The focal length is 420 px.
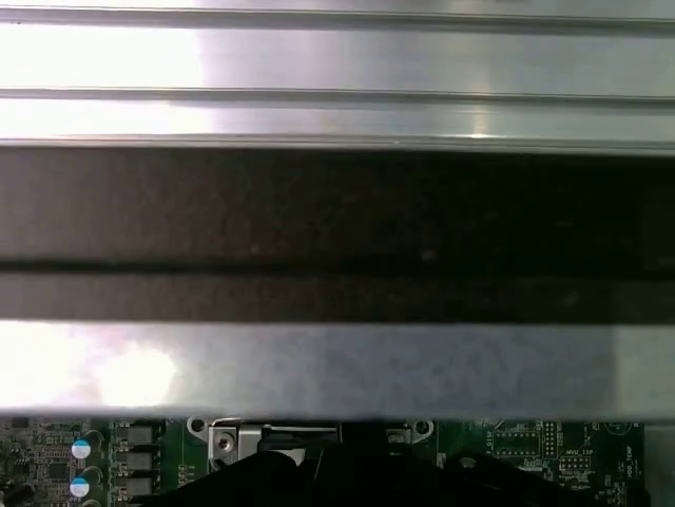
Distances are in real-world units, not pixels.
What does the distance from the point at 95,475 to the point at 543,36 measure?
0.948 feet

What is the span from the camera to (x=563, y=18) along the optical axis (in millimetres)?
206

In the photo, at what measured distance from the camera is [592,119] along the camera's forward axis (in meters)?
0.211

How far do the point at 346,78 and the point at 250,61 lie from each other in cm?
4.8

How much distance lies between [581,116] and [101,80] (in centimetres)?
24.1

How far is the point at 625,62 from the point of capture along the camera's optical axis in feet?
0.688

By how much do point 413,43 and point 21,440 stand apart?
0.827 ft

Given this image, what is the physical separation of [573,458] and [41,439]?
0.225 metres

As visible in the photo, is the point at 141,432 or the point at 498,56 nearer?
the point at 141,432

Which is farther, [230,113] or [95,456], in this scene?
[230,113]

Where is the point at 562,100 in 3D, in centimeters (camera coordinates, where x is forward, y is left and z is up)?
(21.1, -11.6, 8.0)

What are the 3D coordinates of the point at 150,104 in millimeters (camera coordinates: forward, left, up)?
(206, 92, 76)

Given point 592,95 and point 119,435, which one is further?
point 592,95

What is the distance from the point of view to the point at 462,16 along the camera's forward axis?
0.675 feet

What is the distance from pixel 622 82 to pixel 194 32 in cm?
21.7

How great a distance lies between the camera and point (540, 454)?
0.176 m

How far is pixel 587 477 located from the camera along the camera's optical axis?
0.176m

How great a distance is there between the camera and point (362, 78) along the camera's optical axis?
0.207 metres

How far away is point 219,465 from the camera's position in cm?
17.0

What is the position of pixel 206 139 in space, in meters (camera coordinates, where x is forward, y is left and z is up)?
(0.207, 0.064, 0.058)

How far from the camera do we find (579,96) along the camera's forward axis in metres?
0.209
